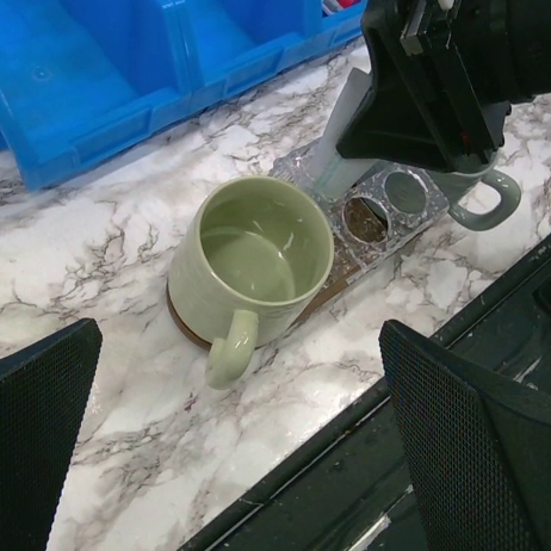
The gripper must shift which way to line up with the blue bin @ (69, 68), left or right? left
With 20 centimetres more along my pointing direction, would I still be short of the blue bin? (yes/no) yes
